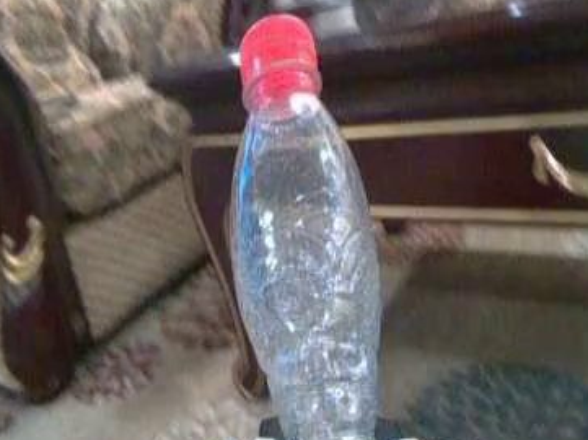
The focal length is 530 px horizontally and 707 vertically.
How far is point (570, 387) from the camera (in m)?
0.896
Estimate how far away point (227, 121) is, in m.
0.876
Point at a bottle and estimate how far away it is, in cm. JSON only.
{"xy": [305, 263], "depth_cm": 17.6}
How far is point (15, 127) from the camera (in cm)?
106.2
